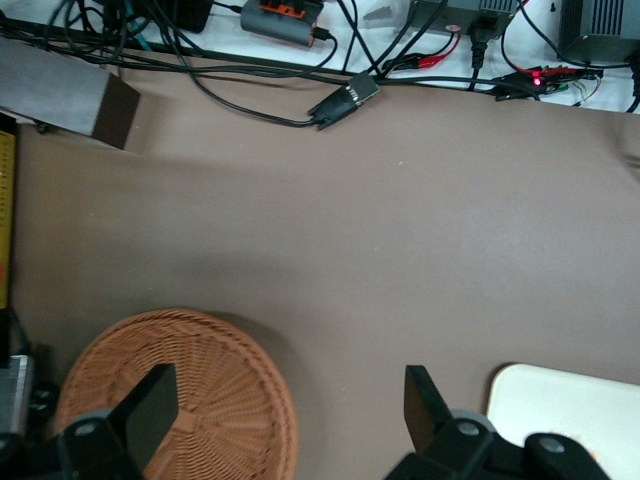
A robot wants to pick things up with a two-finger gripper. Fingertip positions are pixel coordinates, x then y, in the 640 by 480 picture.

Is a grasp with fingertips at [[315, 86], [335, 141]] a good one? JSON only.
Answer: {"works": true}

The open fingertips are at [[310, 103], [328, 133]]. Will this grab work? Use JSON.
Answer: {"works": true}

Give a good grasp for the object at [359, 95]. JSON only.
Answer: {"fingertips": [[326, 93], [341, 125]]}

